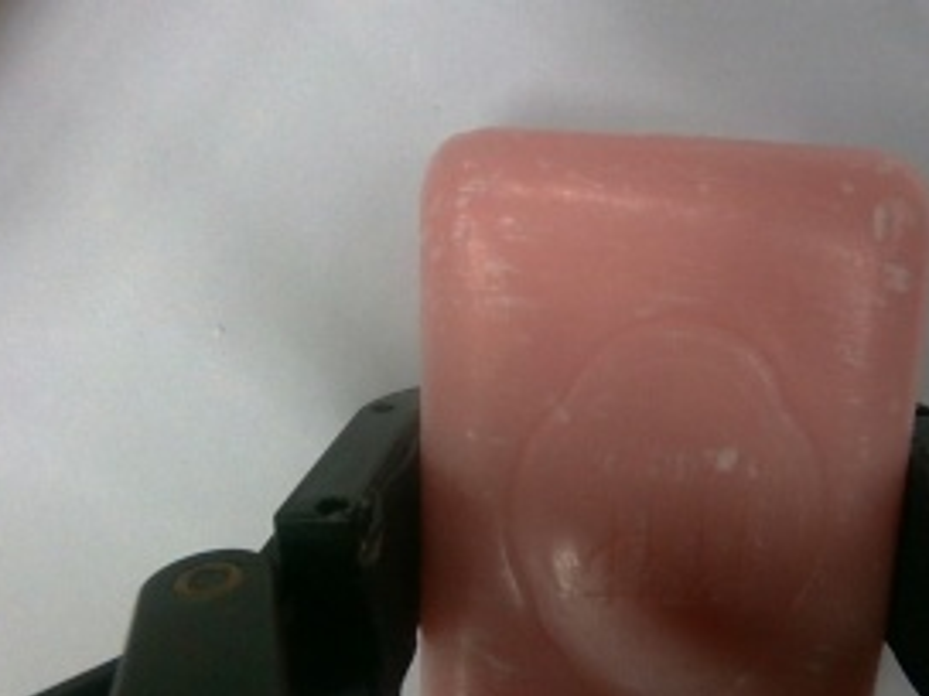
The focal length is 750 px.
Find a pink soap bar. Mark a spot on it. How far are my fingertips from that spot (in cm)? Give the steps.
Where the fingertips would meet: at (624, 452), depth ≈ 11.2 cm
Pink soap bar: at (674, 281), depth ≈ 6.5 cm
Forward = object depth - fingertip depth = 6.5 - 11.2 = -4.7 cm
Right of the fingertips ≈ 0.1 cm
Down from the fingertips ≈ -1.8 cm
Distance = sqrt(forward^2 + right^2 + down^2) = sqrt((-4.7)^2 + 0.1^2 + (-1.8)^2) = 5.0 cm
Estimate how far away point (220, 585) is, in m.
0.06
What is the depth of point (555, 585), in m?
0.07
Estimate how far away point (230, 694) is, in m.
0.05
